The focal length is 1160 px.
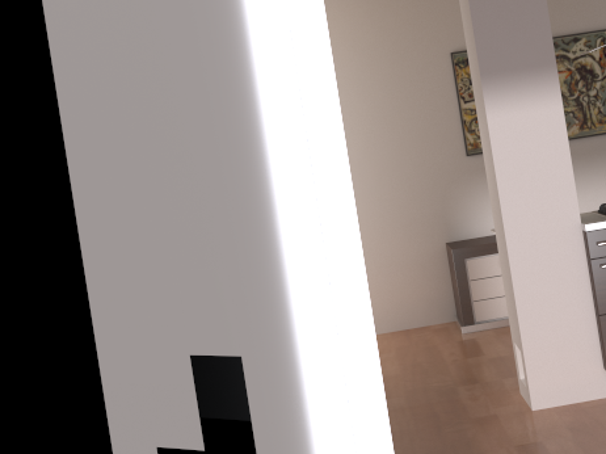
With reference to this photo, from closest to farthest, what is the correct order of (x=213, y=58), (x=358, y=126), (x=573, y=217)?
1. (x=213, y=58)
2. (x=573, y=217)
3. (x=358, y=126)

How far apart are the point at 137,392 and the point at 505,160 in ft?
12.1

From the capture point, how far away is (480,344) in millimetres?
7870

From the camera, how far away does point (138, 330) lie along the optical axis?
8.20 ft

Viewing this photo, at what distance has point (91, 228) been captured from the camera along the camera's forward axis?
97.8 inches

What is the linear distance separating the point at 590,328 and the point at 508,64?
1.42 metres

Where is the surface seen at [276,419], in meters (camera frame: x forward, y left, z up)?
(2.51, 0.05, -0.40)

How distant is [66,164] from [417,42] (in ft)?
21.4

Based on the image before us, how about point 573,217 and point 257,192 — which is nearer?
point 257,192

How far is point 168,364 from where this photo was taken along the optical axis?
8.22 ft

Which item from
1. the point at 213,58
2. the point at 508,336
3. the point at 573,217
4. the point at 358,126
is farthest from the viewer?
the point at 358,126

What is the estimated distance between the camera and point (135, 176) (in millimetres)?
2474

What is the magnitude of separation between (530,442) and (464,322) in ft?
9.67

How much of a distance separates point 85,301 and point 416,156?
6489 millimetres

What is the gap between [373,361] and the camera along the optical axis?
8.27 ft

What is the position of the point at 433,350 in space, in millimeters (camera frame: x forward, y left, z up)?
(7938, -885, -838)

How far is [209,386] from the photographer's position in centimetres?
250

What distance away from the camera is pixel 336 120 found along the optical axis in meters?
2.48

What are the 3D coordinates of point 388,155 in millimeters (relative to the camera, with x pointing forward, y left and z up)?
(8819, -650, 541)

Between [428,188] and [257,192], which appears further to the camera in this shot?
[428,188]

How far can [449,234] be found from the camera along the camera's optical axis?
29.0 ft

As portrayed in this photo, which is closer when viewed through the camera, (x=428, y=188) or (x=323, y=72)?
(x=323, y=72)

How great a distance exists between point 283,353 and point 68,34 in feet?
2.63
